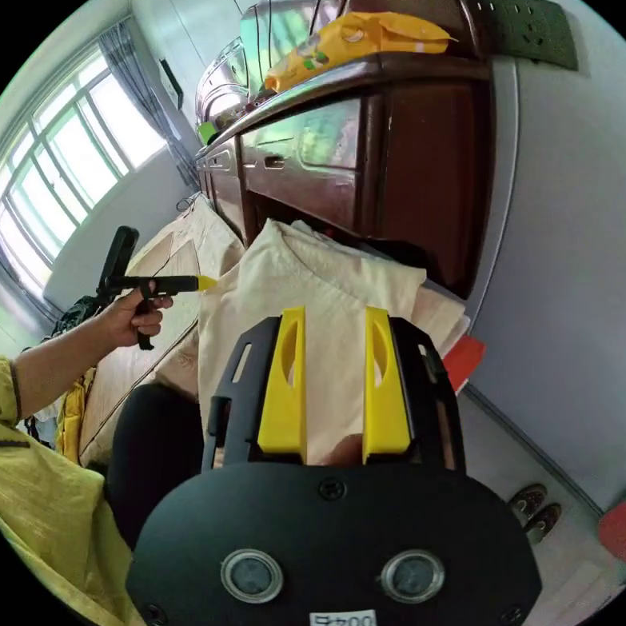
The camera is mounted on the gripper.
What's the distance from my viewpoint to the spot at (232, 500)? Round it.

About 4 cm

The spot at (368, 143) — depth? Round it.

About 12 cm

Between the spot at (232, 500) and the spot at (381, 400), how far is it? Round it.

About 5 cm

Less than 2 cm between the lens and the spot at (202, 490)?

No

i need the depth for the spot at (483, 174)
Round it.

About 18 cm

What's the camera's distance to the spot at (372, 170)? Round it.

About 13 cm

How far into the scene is the spot at (381, 400), counting from the camera? Round it.

About 7 cm

